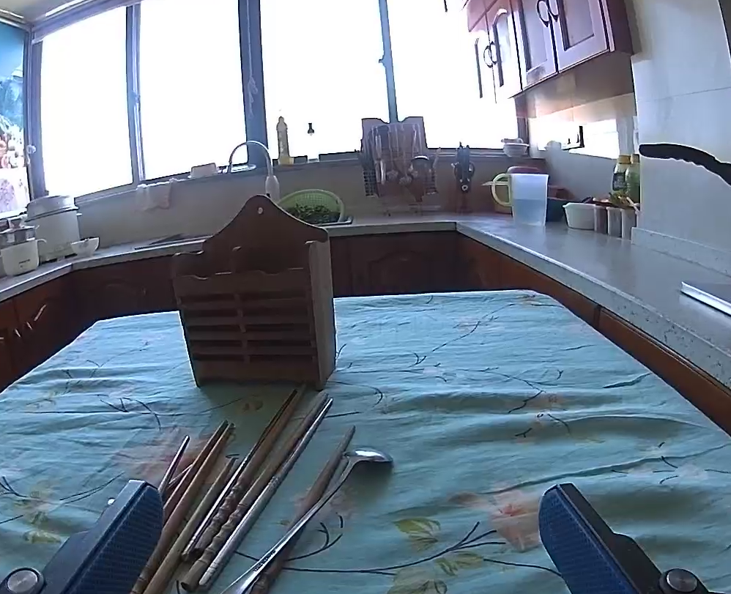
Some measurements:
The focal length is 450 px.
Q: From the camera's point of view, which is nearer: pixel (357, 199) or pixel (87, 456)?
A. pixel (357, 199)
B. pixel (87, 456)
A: B.
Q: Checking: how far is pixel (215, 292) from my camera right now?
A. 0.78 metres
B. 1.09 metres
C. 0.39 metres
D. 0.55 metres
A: C.
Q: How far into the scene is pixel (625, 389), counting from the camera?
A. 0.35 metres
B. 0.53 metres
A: A.
